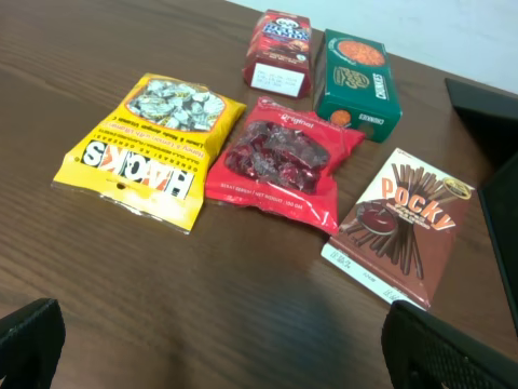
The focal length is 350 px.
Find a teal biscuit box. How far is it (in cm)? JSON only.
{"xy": [355, 95], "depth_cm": 34.9}
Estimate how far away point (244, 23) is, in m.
0.524
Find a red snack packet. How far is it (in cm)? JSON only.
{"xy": [269, 174], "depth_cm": 27.5}
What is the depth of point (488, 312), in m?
0.257
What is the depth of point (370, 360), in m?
0.219
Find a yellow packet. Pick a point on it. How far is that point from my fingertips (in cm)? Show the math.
Where the fingertips would meet: pixel (217, 319), depth ≈ 9.5 cm
Yellow packet: pixel (139, 161), depth ≈ 27.1 cm
Ahead = object depth - fingertip depth = 27.1 - 9.5 = 17.6 cm
Right of the fingertips ≈ -6.1 cm
Down from the fingertips ≈ -5.9 cm
Straight-line distance = √(ahead² + right² + down²) = √(17.6² + (-6.1)² + (-5.9)²) = 19.5 cm
